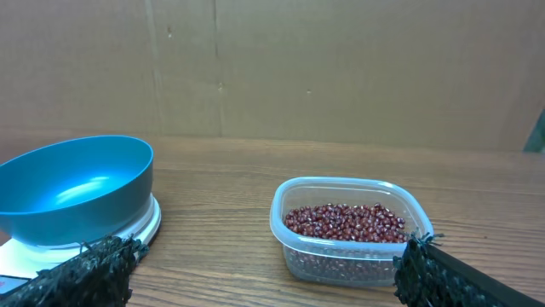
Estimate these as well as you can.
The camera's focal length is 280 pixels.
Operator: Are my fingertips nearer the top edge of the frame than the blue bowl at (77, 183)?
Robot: No.
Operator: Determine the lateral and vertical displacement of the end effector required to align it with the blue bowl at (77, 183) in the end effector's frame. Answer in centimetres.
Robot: Shift 26 cm to the left and 12 cm down.
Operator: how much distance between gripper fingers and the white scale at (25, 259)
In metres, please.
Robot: roughly 0.34 m
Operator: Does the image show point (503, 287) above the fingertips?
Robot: No.
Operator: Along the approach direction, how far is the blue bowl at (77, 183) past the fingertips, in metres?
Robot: 0.25 m.
